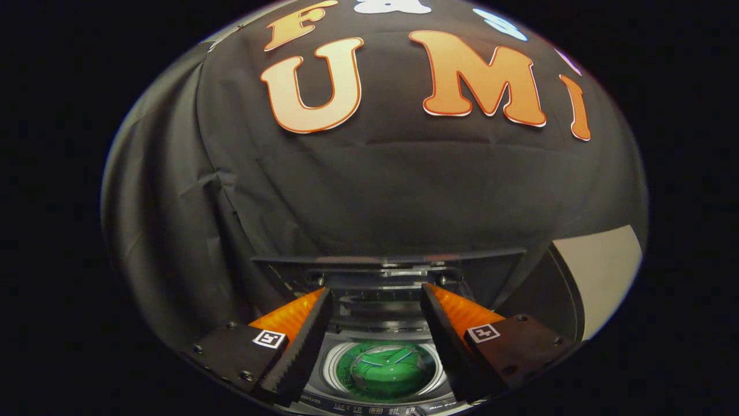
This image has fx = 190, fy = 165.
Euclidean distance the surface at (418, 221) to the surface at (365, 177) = 21.4 cm
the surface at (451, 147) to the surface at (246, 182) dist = 64.3 cm
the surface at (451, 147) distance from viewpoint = 41.0 cm
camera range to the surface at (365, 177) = 49.9 cm
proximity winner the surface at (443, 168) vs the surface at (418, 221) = The surface at (443, 168)
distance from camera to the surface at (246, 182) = 51.9 cm
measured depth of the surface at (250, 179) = 52.6 cm
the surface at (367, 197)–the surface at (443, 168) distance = 23.2 cm
